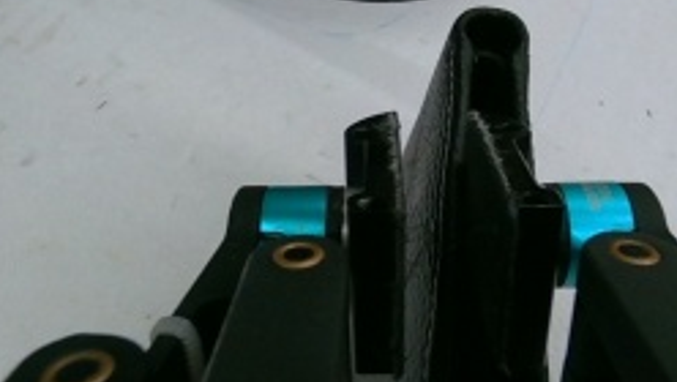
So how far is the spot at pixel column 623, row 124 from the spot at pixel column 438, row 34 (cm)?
My estimate is 8.6 centimetres.
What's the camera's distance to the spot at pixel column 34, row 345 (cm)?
I'd estimate 18.4 centimetres.
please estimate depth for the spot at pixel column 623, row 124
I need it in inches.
Looks like 9.1 inches.
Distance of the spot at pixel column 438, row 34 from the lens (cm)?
The camera is 25.4 centimetres from the spot at pixel column 438, row 34.
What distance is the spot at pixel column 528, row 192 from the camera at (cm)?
I'd estimate 8.3 centimetres.
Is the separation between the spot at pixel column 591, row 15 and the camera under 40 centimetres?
yes
